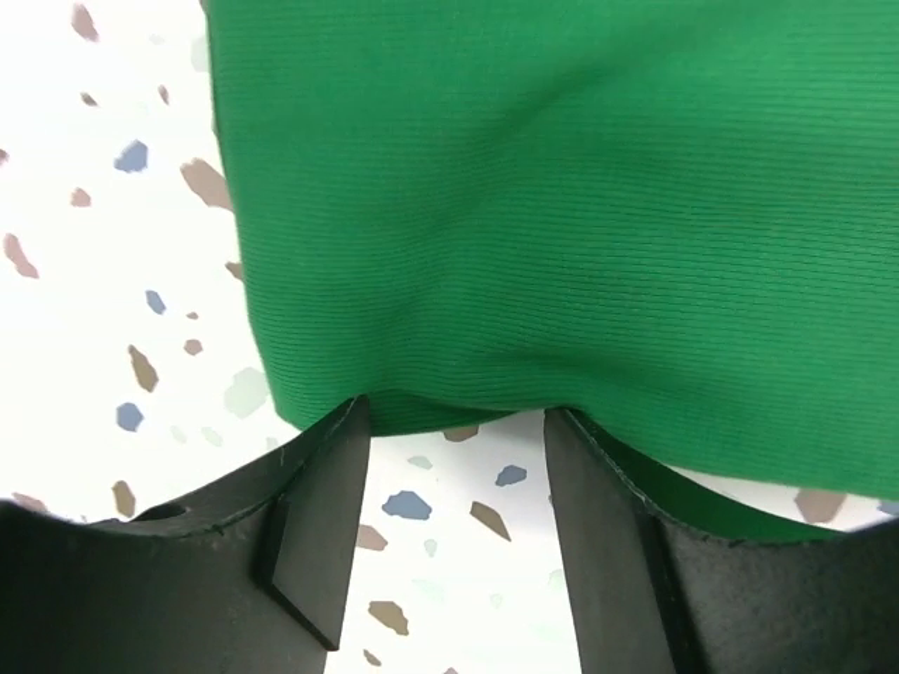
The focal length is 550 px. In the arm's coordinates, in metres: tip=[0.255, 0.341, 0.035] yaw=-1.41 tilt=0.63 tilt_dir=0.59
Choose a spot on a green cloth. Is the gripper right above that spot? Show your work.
Green cloth: at (615, 209)
Spot straight below the gripper: (455, 411)
Gap right in the picture ≈ 0.038 m
Gap up in the picture ≈ 0.055 m
Picture right, in the arm's axes = (cos(yaw), sin(yaw)) = (cos(-1.41), sin(-1.41)) = (0.160, -0.987)
Picture up, in the arm's axes = (-sin(yaw), cos(yaw)) = (0.987, 0.160)
Move = gap right × picture right + gap up × picture up = 0.038 × (0.160, -0.987) + 0.055 × (0.987, 0.160) = (0.060, -0.029) m
New position = tip + move = (0.255, 0.341) + (0.060, -0.029) = (0.315, 0.312) m
Length of the move = √(0.060² + (-0.029)²) = 0.067 m
Lined up (within 0.02 m)? 0.067 ≥ 0.02, so no
